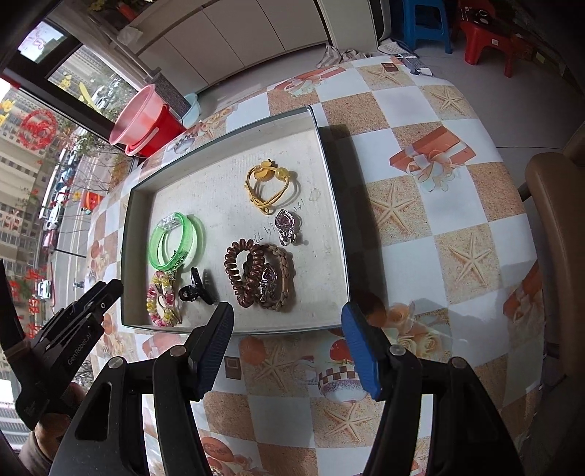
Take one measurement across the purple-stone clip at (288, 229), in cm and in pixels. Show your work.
Physical size ≈ 3.4 cm
Edge pixels: (282, 209), (292, 243)
Size in the image = √((292 − 282)² + (243 − 209)²) = 35 px
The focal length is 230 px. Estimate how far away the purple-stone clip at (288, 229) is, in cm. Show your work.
Depth = focal length × physical size / size in the image = 230 × 3.4 / 35 = 22.3 cm
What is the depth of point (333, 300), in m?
0.186
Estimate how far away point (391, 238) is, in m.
0.182
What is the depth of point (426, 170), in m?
0.179
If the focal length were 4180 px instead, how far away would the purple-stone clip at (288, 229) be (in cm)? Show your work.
Depth = focal length × physical size / size in the image = 4180 × 3.4 / 35 = 406.1 cm
